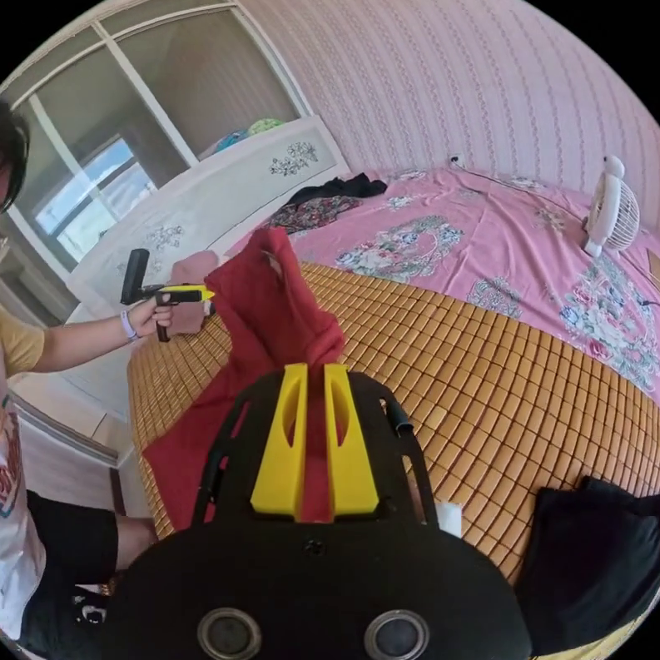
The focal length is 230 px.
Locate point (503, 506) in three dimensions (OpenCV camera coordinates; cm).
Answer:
(23.7, 21.9, 20.0)

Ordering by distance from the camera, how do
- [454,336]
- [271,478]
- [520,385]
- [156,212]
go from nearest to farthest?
[271,478] < [520,385] < [454,336] < [156,212]

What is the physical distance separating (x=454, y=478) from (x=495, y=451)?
2.83 inches

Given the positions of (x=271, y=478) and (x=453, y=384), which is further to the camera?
(x=453, y=384)

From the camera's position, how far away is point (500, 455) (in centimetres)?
24.8

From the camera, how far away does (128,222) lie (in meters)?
0.858

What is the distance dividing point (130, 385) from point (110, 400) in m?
0.681

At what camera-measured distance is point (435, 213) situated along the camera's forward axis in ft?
2.497

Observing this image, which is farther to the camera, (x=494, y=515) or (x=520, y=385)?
(x=520, y=385)

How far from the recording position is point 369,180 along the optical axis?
128.4 cm

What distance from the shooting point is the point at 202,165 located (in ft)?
3.343

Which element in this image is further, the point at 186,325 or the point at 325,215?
the point at 325,215

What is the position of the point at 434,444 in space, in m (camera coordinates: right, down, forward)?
(0.155, 0.162, 0.296)

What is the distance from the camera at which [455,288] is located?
19.24 inches

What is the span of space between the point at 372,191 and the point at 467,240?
27.16 inches

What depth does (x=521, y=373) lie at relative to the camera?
12.31 inches

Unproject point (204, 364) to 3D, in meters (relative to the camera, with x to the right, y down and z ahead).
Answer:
(-0.370, 0.095, 0.622)

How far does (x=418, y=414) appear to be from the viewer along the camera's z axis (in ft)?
1.101

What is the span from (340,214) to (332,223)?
0.090 metres

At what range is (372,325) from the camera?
19.50 inches

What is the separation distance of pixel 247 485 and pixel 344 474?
29mm

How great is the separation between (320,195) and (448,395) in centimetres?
112.4

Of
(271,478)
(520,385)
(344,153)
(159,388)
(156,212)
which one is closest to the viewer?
(271,478)
